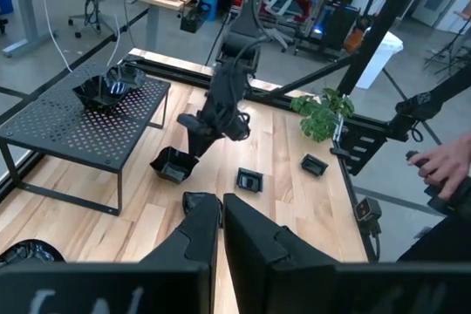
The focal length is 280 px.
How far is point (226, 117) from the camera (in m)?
0.532
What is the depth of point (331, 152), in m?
0.831
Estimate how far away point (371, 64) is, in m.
3.204
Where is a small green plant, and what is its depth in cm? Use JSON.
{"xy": [322, 112], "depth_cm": 81.2}
